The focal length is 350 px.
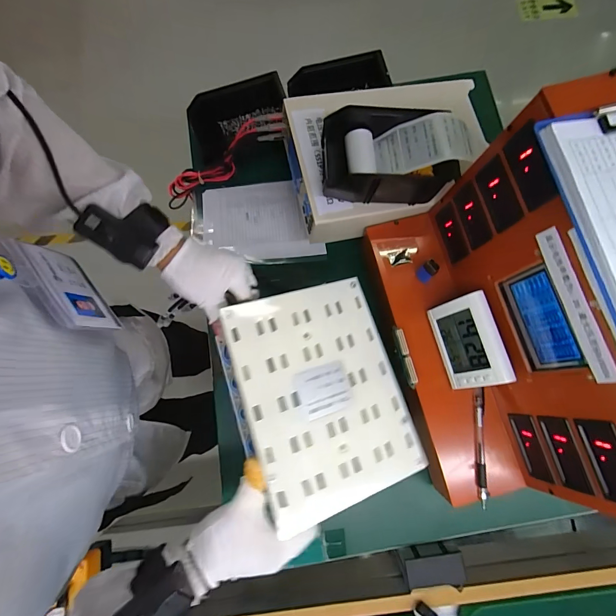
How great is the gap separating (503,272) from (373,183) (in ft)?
0.679

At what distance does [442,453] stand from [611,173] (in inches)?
14.55

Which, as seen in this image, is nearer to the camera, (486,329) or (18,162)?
(18,162)

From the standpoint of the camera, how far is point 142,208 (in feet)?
1.231

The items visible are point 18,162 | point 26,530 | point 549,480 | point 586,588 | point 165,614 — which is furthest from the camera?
point 586,588

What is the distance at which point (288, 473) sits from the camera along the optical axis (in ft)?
1.158

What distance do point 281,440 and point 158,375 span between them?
33.3 cm

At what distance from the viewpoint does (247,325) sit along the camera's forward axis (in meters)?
0.384

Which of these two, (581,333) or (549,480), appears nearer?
(581,333)

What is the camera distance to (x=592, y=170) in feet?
0.924

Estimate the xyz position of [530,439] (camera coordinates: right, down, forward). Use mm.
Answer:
(276, 163, 425)

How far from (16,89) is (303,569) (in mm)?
705

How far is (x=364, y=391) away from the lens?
0.398 m

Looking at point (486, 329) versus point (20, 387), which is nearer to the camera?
point (20, 387)

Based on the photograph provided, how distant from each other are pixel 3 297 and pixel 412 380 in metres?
0.427

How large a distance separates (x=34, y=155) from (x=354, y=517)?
1.942ft

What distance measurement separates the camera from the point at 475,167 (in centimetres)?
41.2

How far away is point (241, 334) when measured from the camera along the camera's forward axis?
0.380 m

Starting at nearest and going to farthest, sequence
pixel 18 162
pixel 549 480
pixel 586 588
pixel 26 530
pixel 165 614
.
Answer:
pixel 26 530 → pixel 165 614 → pixel 18 162 → pixel 549 480 → pixel 586 588

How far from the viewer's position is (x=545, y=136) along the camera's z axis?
29.5cm

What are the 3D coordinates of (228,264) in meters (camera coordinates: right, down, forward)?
(-0.090, -0.050, 0.396)

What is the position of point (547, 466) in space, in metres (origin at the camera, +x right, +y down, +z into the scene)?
(0.284, 0.187, 0.406)

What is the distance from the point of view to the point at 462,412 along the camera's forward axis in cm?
46.5
